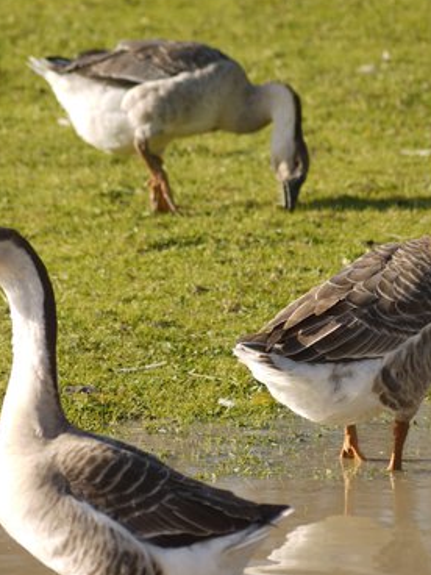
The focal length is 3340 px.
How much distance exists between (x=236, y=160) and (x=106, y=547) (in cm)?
1860

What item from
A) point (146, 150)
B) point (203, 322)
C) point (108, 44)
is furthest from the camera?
point (108, 44)

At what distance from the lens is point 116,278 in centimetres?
2366

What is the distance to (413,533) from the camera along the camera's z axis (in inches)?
592

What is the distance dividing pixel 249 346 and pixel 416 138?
14.2 meters

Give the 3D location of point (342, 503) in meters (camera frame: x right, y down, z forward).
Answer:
(0.61, 1.03, 15.94)

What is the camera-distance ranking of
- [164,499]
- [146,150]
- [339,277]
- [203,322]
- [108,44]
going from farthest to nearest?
1. [108,44]
2. [146,150]
3. [203,322]
4. [339,277]
5. [164,499]

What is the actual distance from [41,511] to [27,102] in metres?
21.4

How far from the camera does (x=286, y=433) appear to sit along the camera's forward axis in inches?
726

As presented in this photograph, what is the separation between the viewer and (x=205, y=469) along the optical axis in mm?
16725

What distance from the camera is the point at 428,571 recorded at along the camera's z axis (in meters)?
14.0

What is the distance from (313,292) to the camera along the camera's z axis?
57.7ft

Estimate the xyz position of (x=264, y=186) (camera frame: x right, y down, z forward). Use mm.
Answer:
(420, -860, 28574)

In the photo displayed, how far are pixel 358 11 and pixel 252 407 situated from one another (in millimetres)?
18727

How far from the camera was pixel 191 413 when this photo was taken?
1868 cm

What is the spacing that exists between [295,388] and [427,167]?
1251 cm

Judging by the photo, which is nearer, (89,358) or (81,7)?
(89,358)

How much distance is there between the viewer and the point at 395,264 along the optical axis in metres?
17.7

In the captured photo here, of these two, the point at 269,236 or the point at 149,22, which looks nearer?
the point at 269,236

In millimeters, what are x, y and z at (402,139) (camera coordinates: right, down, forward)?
(1707, -1350, 30610)

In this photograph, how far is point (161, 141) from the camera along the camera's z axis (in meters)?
27.7

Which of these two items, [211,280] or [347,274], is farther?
[211,280]

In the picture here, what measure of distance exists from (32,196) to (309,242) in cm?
363
